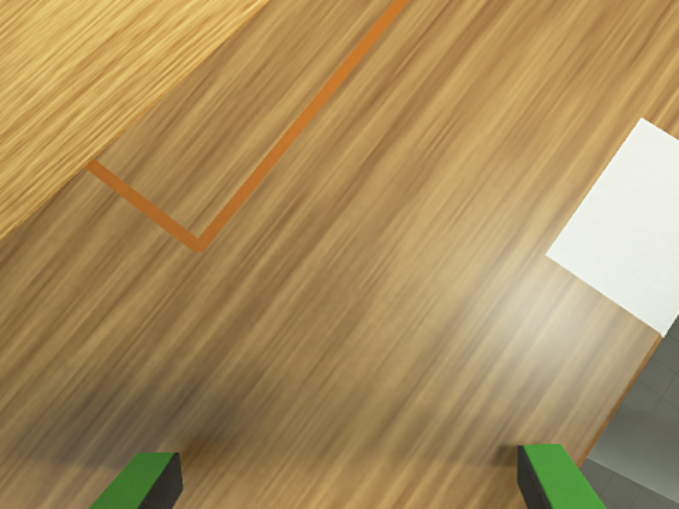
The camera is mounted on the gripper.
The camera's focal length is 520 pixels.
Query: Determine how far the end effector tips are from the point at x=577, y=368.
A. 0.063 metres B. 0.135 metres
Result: A
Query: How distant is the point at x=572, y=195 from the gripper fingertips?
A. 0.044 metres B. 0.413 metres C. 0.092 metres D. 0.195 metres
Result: C
